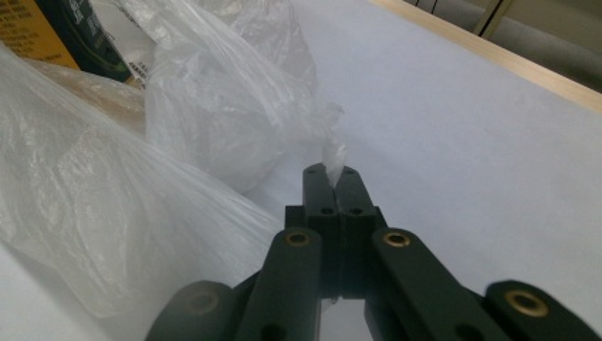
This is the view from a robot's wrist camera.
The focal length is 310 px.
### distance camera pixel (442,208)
~19.6 cm

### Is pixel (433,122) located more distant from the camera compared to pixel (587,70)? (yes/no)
no

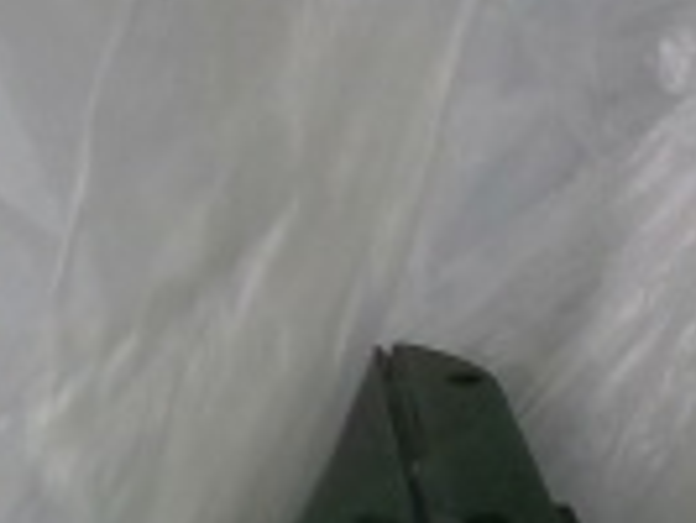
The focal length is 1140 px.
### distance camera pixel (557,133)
~13.4 cm

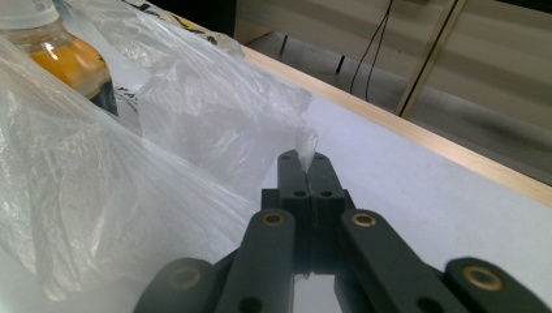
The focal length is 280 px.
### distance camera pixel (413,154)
~32.8 cm

